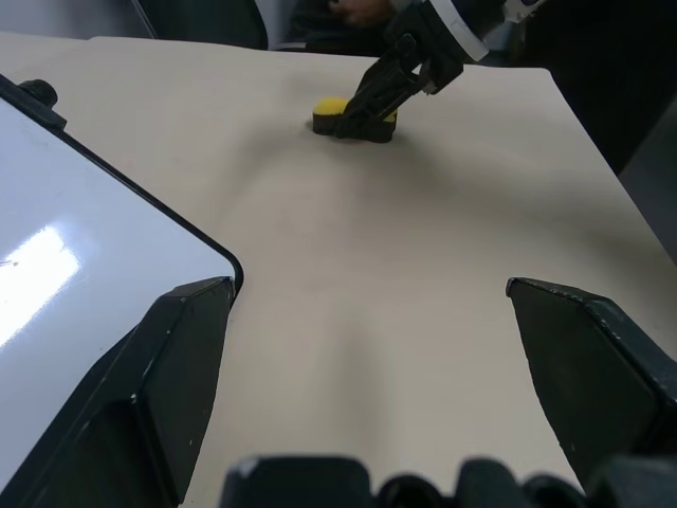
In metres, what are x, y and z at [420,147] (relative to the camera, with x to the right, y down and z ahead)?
(0.069, -0.091, 0.350)

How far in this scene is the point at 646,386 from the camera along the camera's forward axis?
6.0 cm

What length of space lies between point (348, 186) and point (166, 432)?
9.77 inches

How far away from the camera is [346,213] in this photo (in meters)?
0.275

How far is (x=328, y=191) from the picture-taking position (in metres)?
0.291

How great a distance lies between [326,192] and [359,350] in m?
0.131

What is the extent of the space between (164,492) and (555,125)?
43.3 cm

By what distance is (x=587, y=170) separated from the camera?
1.095 ft

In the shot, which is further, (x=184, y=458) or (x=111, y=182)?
(x=111, y=182)

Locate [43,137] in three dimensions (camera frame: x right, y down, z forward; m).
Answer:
(-0.125, -0.050, 0.174)

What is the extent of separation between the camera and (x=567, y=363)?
0.254 ft

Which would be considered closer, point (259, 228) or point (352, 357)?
point (352, 357)

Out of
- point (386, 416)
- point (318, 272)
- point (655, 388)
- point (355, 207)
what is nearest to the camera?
point (655, 388)

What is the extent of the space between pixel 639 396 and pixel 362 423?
0.124 metres

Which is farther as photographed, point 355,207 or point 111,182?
point 355,207

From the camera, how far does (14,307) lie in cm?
13.0

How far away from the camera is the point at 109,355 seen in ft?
0.210

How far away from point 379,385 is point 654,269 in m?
0.194

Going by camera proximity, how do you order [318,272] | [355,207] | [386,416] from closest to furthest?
[386,416] < [318,272] < [355,207]

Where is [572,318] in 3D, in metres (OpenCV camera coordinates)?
(0.043, 0.012, 0.077)

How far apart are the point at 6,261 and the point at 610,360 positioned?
16.9cm

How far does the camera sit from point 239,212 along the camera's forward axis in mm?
266

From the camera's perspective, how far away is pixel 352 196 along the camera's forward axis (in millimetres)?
290
